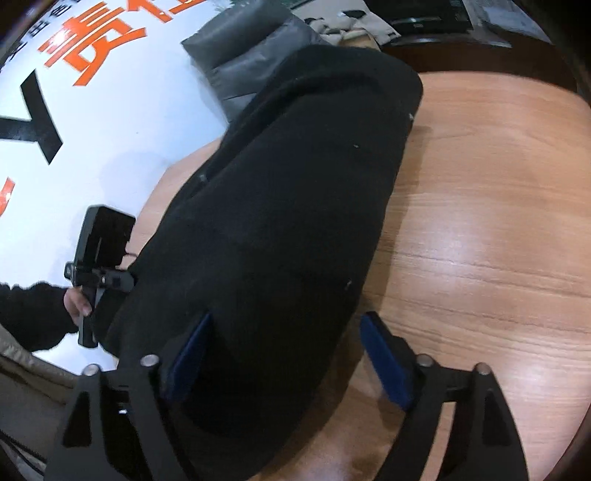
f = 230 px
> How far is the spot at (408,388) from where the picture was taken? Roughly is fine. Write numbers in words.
six centimetres
